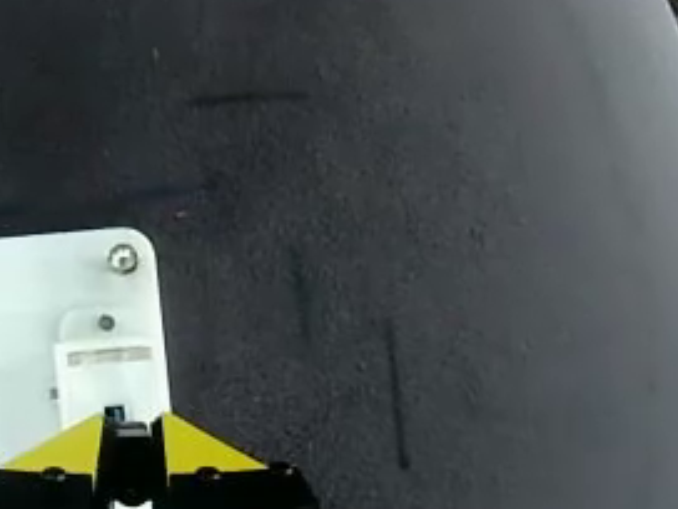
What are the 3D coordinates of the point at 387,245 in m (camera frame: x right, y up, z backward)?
(0.018, 0.003, -0.198)

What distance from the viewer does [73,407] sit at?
0.12 meters

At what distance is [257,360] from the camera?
6.76 inches

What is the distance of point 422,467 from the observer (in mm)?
192

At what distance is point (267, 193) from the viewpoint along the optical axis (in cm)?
18.2

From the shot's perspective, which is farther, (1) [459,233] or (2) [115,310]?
(1) [459,233]

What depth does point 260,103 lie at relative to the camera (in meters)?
0.19

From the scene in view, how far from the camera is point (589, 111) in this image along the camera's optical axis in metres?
0.27

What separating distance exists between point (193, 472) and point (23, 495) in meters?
0.03

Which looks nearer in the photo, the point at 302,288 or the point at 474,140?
the point at 302,288

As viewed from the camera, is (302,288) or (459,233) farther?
(459,233)

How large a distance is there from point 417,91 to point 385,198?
53mm

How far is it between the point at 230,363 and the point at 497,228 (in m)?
0.13

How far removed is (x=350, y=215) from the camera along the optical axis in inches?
7.64

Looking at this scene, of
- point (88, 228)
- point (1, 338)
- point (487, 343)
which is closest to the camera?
point (1, 338)

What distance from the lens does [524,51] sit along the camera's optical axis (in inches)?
10.04

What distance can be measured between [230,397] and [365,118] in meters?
0.12

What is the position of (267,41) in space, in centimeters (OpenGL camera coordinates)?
(-2.4, 8.3, -19.4)

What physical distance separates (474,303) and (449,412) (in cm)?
4.4

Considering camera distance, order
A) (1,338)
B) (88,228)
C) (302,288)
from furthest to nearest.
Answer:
(302,288)
(88,228)
(1,338)

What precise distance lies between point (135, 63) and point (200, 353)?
105 mm

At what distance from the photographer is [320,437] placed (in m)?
0.18

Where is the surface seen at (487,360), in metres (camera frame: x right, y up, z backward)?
(0.063, -0.042, -0.210)
